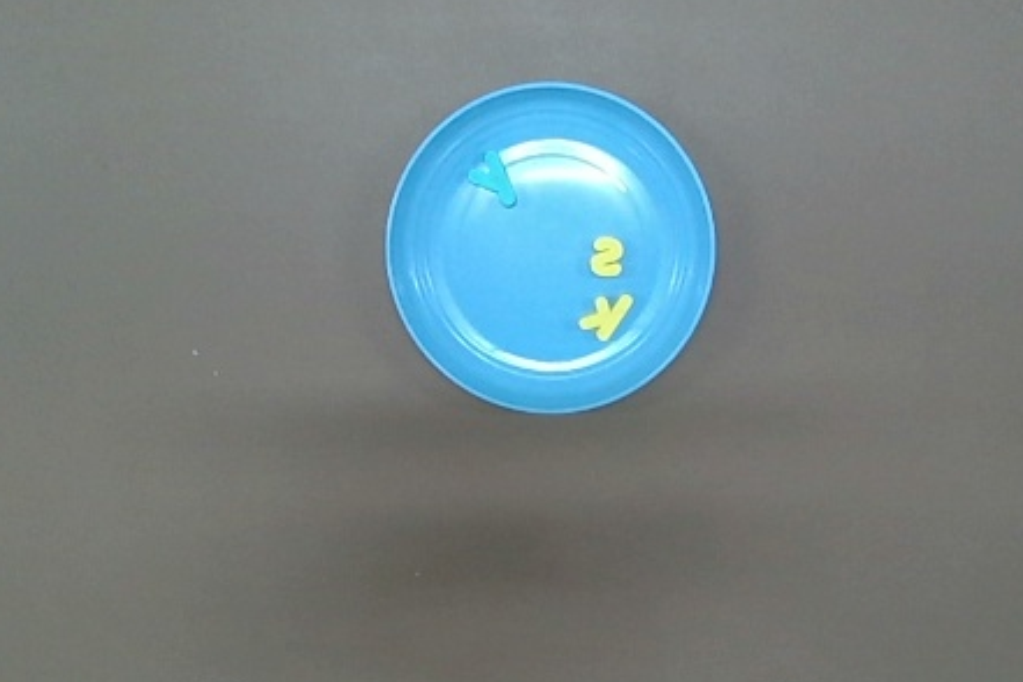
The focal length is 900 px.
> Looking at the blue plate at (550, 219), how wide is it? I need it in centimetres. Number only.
19.5
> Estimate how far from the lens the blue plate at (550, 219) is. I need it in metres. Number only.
0.553
